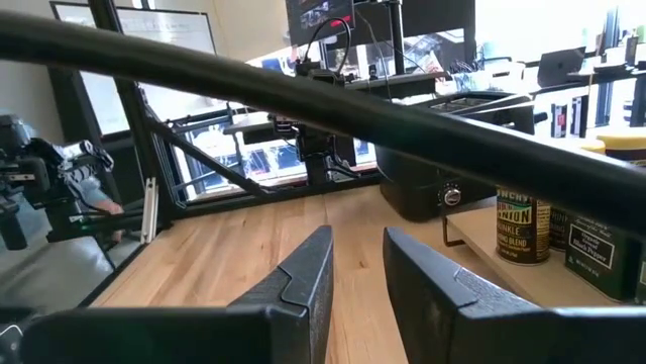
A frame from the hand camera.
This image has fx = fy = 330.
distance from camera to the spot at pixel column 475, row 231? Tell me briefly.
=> Around 0.404 m.
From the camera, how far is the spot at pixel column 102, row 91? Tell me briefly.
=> It's 2.311 m away.
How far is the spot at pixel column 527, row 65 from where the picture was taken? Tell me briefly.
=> Maybe 2.483 m.
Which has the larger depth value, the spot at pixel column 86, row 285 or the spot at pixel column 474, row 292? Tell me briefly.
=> The spot at pixel column 86, row 285 is the farther one.
